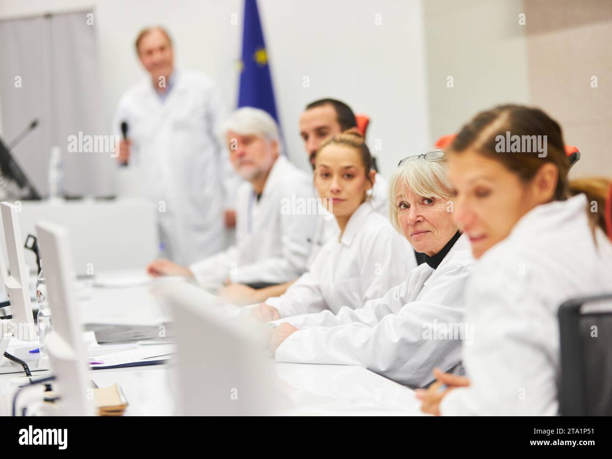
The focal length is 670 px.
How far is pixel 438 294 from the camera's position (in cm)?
148

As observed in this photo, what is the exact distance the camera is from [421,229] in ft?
5.13

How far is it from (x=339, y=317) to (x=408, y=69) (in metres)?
2.78

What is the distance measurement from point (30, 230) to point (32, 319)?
2.15 metres

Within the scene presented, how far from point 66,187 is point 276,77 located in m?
1.65

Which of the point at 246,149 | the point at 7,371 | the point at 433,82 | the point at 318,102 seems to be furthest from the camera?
the point at 433,82

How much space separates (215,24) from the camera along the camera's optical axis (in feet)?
15.4

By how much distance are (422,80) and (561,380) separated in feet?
11.1

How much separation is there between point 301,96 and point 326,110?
7.05 feet

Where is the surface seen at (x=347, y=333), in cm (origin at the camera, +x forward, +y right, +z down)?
(161, 10, 25)

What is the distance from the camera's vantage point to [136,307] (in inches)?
93.9

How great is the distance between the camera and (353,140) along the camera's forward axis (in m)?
2.06

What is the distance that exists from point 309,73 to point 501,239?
358cm

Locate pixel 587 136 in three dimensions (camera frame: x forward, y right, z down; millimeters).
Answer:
(2286, 963, -319)

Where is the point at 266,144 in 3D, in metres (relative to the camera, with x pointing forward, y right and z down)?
(3.07, -0.18, -0.39)

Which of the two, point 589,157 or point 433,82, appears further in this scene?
point 433,82

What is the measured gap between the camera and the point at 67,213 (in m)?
3.77

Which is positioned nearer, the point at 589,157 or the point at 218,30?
the point at 589,157

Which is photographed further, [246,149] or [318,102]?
[246,149]

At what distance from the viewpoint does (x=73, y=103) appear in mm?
4650

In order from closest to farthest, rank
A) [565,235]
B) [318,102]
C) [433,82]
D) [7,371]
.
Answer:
[565,235] < [7,371] < [318,102] < [433,82]

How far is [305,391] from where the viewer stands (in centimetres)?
139

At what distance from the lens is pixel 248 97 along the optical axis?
14.5ft
